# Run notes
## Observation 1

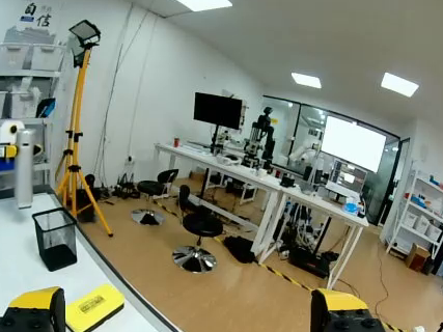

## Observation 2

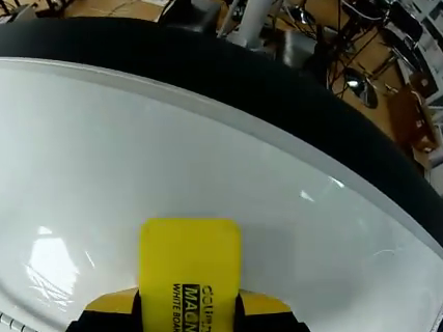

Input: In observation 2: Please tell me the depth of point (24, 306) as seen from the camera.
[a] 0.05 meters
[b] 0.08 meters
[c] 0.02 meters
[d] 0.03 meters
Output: b
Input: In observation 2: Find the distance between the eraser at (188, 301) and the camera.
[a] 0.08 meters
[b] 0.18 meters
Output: a
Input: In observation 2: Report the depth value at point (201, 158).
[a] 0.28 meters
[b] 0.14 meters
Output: b
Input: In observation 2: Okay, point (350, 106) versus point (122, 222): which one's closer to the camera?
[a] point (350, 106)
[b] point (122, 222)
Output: b
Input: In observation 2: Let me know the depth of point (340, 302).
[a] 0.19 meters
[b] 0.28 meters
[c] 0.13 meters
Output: c
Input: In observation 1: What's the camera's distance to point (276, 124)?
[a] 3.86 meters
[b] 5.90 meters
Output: b
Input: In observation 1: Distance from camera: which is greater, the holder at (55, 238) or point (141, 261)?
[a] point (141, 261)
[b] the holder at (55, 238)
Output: a
